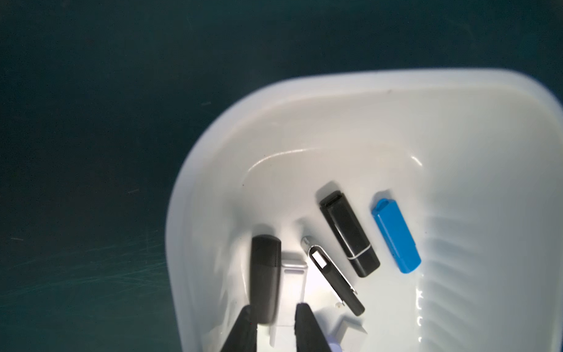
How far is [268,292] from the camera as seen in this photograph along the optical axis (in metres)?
0.132

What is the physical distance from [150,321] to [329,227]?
0.428 feet

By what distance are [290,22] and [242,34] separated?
29mm

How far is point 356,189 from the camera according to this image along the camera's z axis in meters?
0.138

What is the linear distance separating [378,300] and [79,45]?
0.781 feet

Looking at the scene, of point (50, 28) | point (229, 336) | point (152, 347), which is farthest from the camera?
point (152, 347)

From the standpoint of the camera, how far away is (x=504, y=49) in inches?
5.78

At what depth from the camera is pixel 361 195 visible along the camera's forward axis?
0.457 ft

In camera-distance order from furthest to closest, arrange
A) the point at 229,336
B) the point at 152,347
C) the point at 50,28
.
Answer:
the point at 152,347
the point at 50,28
the point at 229,336

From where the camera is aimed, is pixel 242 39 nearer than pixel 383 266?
Yes

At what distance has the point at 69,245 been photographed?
11.7cm

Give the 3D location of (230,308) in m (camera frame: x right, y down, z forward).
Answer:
(-0.033, 0.081, 0.131)

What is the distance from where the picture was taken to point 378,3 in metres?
0.130

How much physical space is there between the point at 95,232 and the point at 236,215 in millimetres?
82

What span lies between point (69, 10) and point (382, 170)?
19.4 cm

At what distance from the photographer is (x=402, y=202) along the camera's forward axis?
144 millimetres

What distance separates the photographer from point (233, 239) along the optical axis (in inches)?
5.03

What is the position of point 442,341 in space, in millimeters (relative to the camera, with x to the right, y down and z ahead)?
(119, 114, 149)

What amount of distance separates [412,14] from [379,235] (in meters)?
0.136

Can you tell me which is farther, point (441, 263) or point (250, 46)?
point (441, 263)

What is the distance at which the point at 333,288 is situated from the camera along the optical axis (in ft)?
0.443

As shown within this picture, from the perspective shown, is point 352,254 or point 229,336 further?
point 352,254

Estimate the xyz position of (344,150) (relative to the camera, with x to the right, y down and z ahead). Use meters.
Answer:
(0.040, -0.015, 0.132)
